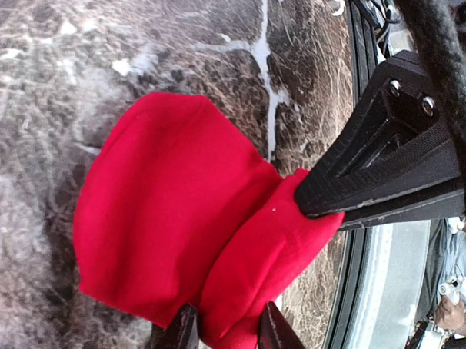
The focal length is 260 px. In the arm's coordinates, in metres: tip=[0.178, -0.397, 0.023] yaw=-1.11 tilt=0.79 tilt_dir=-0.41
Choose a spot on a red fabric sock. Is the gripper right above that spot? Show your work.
Red fabric sock: pixel (178, 226)
Where the gripper would land: (226, 311)
Gap right in the picture ≈ -0.015 m
Gap up in the picture ≈ 0.034 m
Picture right, in the arm's axes = (cos(yaw), sin(yaw)) = (cos(-1.11), sin(-1.11)) = (0.445, -0.896)
Picture up, in the arm's axes = (-sin(yaw), cos(yaw)) = (0.896, 0.445)
Move = gap right × picture right + gap up × picture up = -0.015 × (0.445, -0.896) + 0.034 × (0.896, 0.445) = (0.024, 0.029) m
New position = tip + move = (0.178, -0.397) + (0.024, 0.029) = (0.202, -0.368) m
Distance to move = √(0.024² + 0.029²) = 0.038 m
Lined up (within 0.02 m)? 0.038 ≥ 0.02, so no
